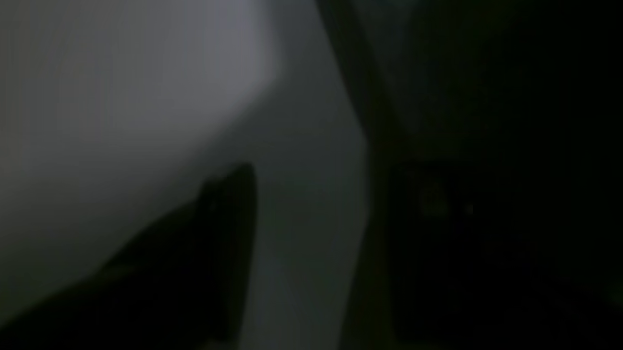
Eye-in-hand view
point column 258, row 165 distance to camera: 116 millimetres
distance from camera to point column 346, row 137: 118 millimetres
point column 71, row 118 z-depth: 113 millimetres
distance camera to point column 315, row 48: 118 millimetres
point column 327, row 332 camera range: 116 millimetres
